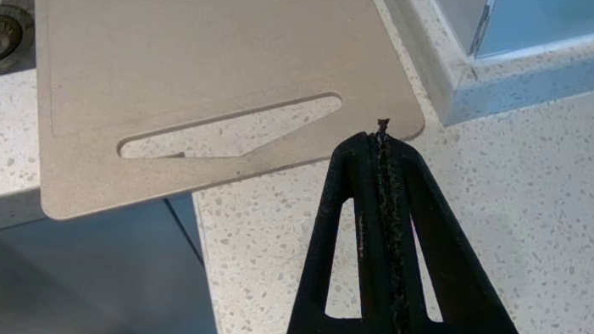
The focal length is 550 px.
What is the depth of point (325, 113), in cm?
36.1
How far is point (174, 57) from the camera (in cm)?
38.5
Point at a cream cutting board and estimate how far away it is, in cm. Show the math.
Location: (209, 20)
Opposite edges: (36, 42), (385, 29)
Size in pixels = sqrt((385 - 36)^2 + (42 - 29)^2) = 349 px
Real size: about 25.3 cm
Distance from the camera = focal length * real size / size in pixels = 550 * 25.3 / 349 = 39.9 cm
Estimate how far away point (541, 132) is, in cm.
34.8
